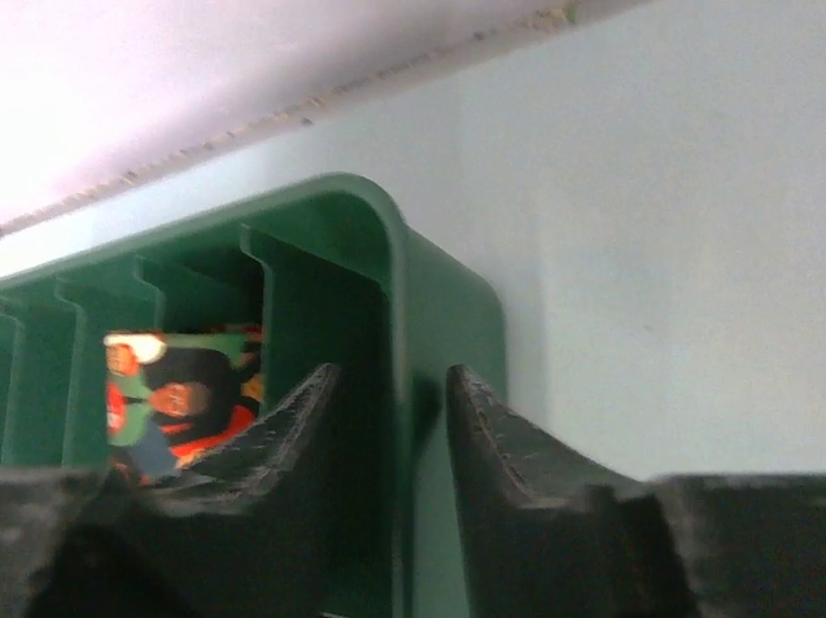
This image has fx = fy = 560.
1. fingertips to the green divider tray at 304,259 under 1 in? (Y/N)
N.
